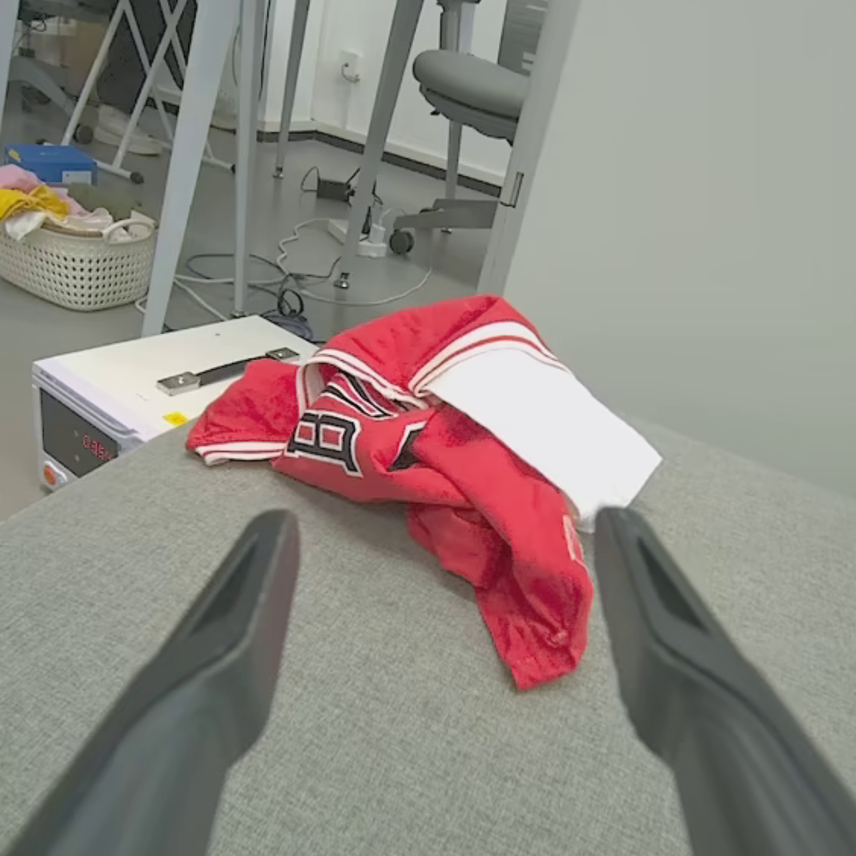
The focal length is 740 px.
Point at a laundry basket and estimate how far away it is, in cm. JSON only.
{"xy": [87, 270], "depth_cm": 128.8}
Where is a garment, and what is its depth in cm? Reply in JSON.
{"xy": [336, 415], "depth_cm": 34.0}
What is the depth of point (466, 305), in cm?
39.3
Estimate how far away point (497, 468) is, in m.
0.32
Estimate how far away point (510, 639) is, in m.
0.29
